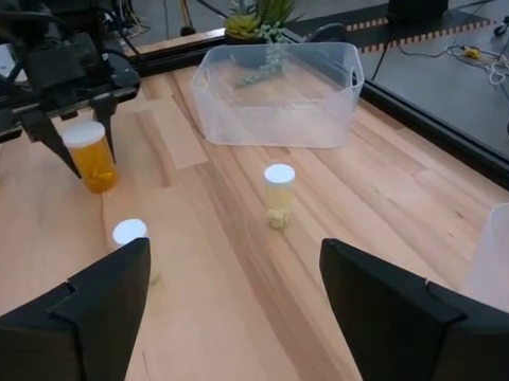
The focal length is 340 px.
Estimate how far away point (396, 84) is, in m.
2.197
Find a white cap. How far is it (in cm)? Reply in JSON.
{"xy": [84, 133], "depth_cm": 38.1}
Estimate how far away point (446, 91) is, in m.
2.060
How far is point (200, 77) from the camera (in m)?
0.446
